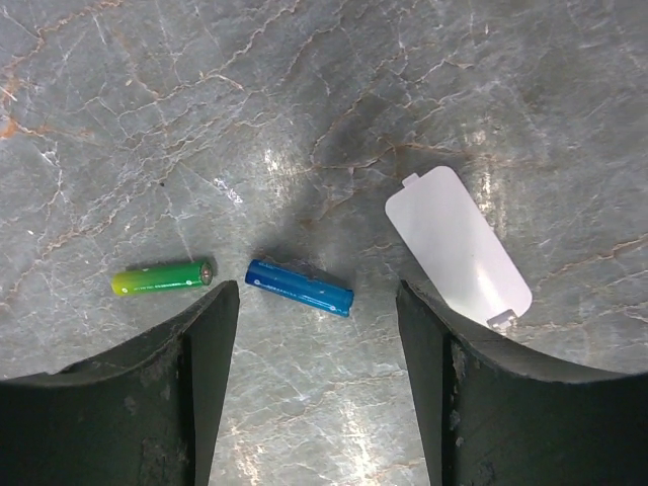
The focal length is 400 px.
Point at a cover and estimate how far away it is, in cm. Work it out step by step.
Position in the image: (458, 259)
Endpoints: (409, 176), (508, 325)
Size in the image = √((508 - 409)² + (325 - 176)²) = 179 px
True size ≈ 6.4 cm
Depth = focal length · true size / size in the image = 400 · 6.4 / 179 = 14.3 cm
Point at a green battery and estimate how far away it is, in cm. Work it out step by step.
Position in the image: (163, 276)
Endpoints: (160, 264), (163, 289)
Size in the image = √((163 - 160)² + (289 - 264)²) = 25 px
True size ≈ 1.1 cm
Depth = focal length · true size / size in the image = 400 · 1.1 / 25 = 17.6 cm
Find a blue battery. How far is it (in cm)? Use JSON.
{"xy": [301, 289], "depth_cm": 15.4}
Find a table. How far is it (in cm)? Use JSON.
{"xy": [305, 101], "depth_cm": 13.9}
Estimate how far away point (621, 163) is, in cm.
12.7
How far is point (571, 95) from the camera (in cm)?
12.3
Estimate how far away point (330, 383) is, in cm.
17.4
